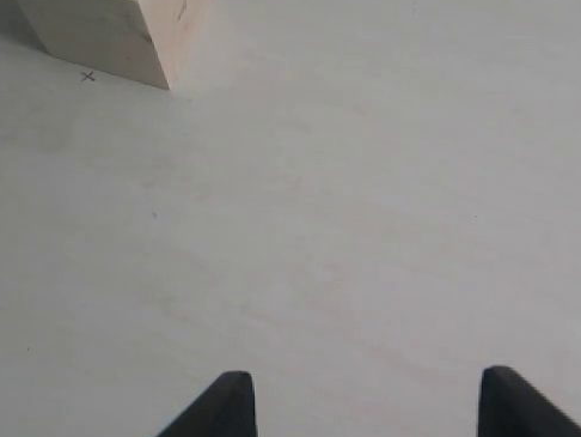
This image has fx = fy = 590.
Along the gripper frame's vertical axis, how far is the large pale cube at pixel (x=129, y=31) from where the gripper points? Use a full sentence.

The gripper's vertical error to the large pale cube at pixel (x=129, y=31), expressed in its own frame, is 71 mm up.

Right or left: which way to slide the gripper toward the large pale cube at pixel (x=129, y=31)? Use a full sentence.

With the gripper as reference, the large pale cube at pixel (x=129, y=31) sits to the left.

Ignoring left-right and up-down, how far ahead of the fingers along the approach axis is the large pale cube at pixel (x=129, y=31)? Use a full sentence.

To be level with the large pale cube at pixel (x=129, y=31), the gripper must still advance 253 mm.

